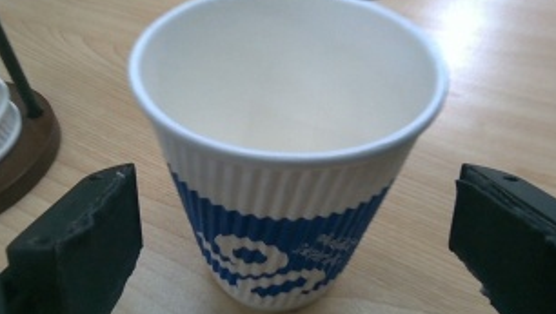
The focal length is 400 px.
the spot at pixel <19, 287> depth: 6.0 cm
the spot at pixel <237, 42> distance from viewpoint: 13.2 cm
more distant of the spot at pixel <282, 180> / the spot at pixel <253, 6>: the spot at pixel <253, 6>
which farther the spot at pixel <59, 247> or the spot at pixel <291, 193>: the spot at pixel <291, 193>
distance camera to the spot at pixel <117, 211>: 7.9 cm
